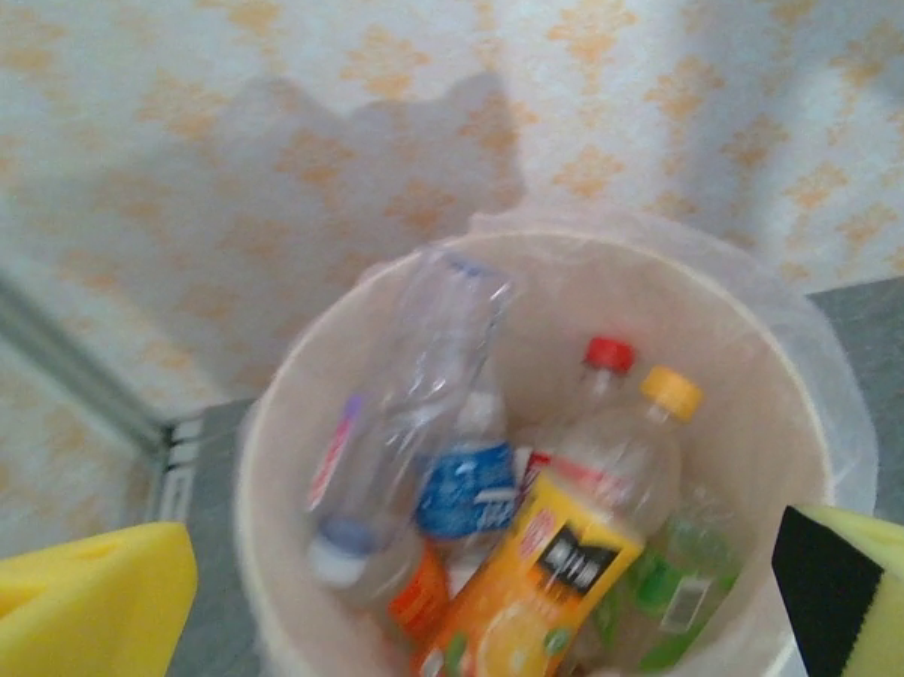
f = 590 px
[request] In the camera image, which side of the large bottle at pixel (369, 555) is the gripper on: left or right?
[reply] right
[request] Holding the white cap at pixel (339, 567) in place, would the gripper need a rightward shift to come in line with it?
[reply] No.
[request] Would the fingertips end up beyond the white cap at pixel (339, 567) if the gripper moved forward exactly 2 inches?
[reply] No.
